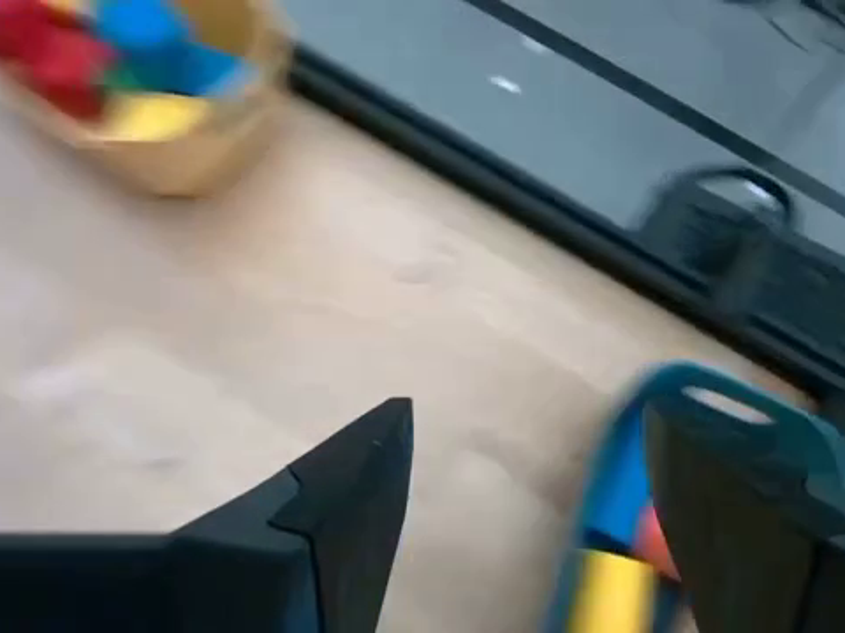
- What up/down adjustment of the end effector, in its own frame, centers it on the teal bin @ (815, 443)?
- Go 8.1 cm down.
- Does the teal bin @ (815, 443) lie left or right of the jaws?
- Right, that's it.
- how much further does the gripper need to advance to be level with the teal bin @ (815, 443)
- Roughly 11.5 cm ahead of the tips.
